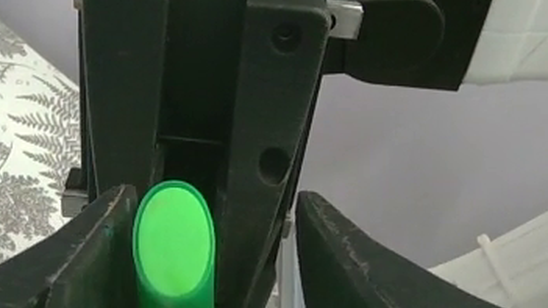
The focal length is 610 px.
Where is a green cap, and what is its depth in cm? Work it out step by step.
Pixel: (175, 232)
Edges: (138, 276), (213, 276)
Apparent size = 213 − 138 = 75 px
True size ≈ 1.3 cm
Distance from the camera = focal length × true size / apparent size = 610 × 1.3 / 75 = 10.6 cm
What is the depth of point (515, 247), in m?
0.37
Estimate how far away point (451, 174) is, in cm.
66.5
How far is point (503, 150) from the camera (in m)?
0.65
